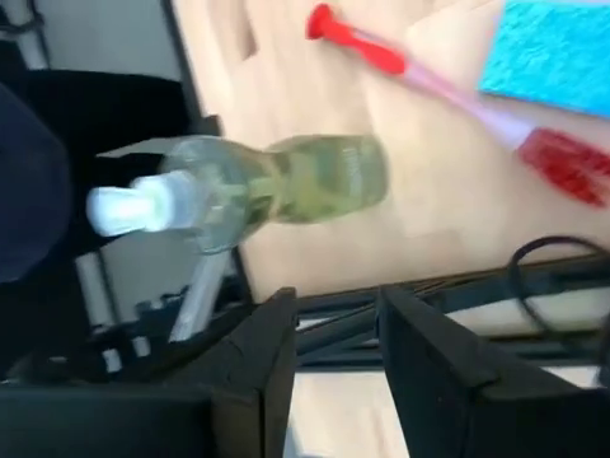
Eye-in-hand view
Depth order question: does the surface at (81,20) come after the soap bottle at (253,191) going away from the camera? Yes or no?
yes
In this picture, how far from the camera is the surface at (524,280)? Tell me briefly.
About 299 millimeters from the camera.
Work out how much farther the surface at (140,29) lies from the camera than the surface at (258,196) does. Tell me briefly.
The surface at (140,29) sits 1412 millimeters further back.
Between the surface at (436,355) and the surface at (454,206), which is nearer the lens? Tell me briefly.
The surface at (436,355) sits closer.
